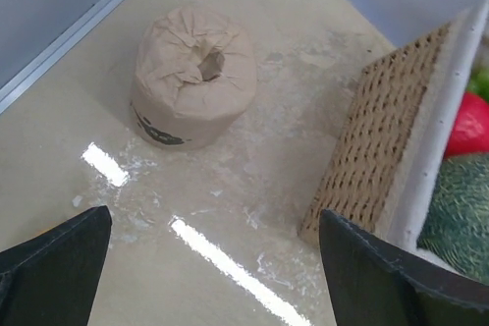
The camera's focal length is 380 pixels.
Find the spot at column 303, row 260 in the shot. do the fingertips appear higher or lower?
Higher.
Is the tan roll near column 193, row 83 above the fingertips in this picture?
Yes.
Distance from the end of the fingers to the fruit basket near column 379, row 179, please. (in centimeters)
Roughly 24.8 centimeters.
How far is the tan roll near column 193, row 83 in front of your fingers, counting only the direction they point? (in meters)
Roughly 0.167 meters.
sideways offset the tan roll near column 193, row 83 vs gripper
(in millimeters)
23 millimeters to the left.
